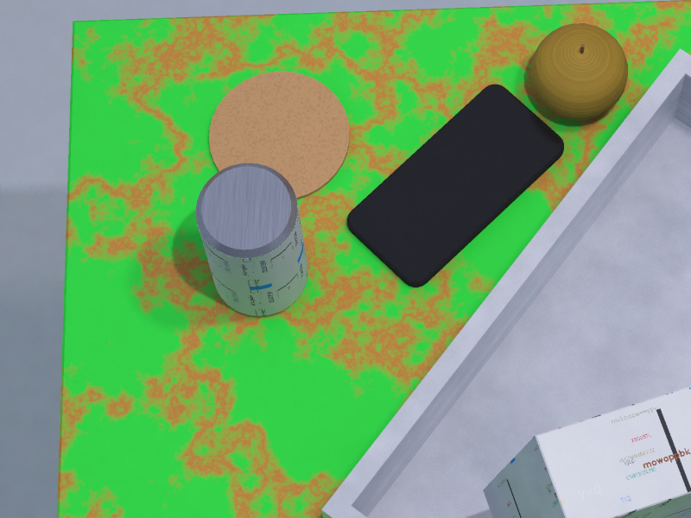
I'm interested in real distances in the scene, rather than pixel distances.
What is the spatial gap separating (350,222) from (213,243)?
0.150 meters

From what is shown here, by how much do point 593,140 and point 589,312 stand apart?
0.130 meters

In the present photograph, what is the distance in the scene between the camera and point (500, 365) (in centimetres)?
146.0

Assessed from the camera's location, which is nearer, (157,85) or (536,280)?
(536,280)

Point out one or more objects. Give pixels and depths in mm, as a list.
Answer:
- coaster (282, 129): 1528 mm
- phone (455, 185): 1503 mm

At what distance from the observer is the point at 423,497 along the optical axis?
1.430m

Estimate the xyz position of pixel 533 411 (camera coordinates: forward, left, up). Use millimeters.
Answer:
(1448, -127, -103)

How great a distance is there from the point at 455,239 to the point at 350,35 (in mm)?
179

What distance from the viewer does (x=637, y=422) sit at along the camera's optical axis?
1.204 m

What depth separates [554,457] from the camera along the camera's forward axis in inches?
46.93

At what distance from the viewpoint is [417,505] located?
1428mm

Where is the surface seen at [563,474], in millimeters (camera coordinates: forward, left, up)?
(1190, -121, -119)

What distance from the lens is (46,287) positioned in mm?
2504

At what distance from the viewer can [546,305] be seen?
147.4cm

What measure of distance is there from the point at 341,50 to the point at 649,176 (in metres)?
0.239

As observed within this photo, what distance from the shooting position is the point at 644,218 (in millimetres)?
1494

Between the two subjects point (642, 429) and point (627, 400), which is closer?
point (642, 429)

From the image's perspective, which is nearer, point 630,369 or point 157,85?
point 630,369
